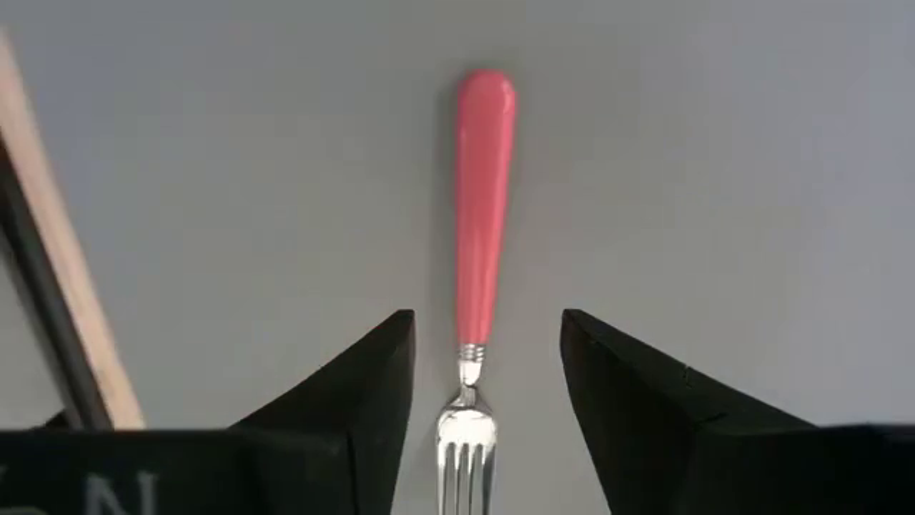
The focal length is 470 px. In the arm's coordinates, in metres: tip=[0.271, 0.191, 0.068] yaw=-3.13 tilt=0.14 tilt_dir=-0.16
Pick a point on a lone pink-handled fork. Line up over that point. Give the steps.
Lone pink-handled fork: pixel (481, 245)
Spot straight below the gripper: (509, 241)
Gap right in the image: about -0.010 m
Gap up in the image: about 0.000 m
Image right, in the arm's axes = (cos(yaw), sin(yaw)) = (cos(-3.13), sin(-3.13)) = (-1.000, -0.012)
Image up, in the arm's axes = (-sin(yaw), cos(yaw)) = (0.012, -1.000)
Move = gap right * image right + gap up * image up = -0.010 * (-1.000, -0.012) + 0.000 * (0.012, -1.000) = (0.010, 0.000) m
Goal = tip + move = (0.271, 0.191) + (0.010, 0.000) = (0.281, 0.191) m
Distance to move = sqrt(0.010^2 + 0.000^2) = 0.010 m
Already lined up (within 0.02 m)? 0.010 < 0.02, so yes
